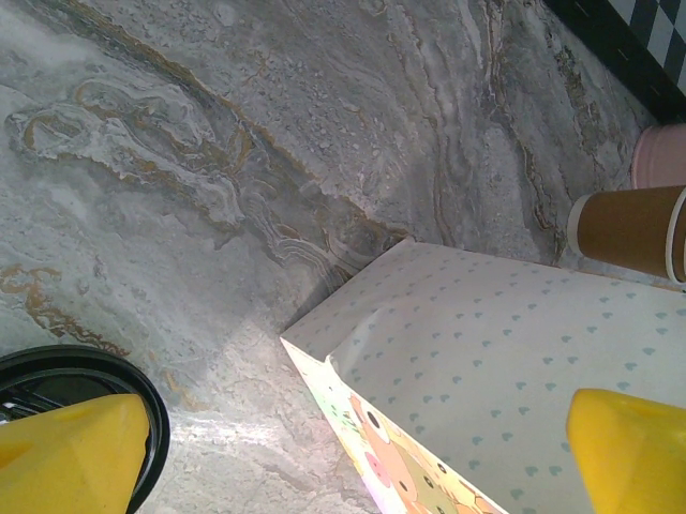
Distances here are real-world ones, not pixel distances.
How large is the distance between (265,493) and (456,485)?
0.164 metres

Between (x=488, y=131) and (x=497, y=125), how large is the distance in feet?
0.042

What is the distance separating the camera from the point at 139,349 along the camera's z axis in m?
0.207

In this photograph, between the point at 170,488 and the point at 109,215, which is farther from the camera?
the point at 170,488

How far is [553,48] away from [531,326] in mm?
296

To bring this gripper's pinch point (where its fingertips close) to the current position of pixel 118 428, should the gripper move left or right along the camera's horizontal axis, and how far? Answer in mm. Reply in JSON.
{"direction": "left", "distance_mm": 48}

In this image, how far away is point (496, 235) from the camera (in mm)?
353

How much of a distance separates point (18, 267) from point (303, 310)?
0.464ft

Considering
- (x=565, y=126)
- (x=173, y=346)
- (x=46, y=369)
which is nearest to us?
(x=46, y=369)

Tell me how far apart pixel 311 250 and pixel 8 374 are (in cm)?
15.2

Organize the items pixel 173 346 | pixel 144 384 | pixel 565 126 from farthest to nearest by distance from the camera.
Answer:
pixel 565 126
pixel 173 346
pixel 144 384

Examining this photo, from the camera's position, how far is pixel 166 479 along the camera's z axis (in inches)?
8.85

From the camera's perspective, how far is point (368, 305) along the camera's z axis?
238 mm

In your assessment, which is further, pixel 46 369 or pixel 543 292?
pixel 543 292

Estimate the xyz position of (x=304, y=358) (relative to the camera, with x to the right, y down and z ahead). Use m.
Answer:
(-0.024, 0.055, 0.229)

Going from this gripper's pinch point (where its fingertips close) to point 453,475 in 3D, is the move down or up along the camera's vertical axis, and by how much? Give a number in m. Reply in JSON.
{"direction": "down", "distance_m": 0.039}

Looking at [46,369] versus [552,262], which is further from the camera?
[552,262]

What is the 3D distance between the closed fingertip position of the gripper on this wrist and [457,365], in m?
0.093

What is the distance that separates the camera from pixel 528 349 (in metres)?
0.167

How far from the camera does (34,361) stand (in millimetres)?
158

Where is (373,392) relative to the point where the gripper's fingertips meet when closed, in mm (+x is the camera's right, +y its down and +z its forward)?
(10, 23, 88)

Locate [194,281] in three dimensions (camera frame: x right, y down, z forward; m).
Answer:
(-0.080, 0.012, 0.217)

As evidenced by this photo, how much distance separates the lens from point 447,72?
0.294m

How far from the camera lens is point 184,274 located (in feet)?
0.702

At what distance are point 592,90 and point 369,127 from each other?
0.905ft

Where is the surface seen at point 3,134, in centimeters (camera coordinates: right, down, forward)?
(-13.7, -4.9, 16.6)

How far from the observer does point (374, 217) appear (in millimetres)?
277
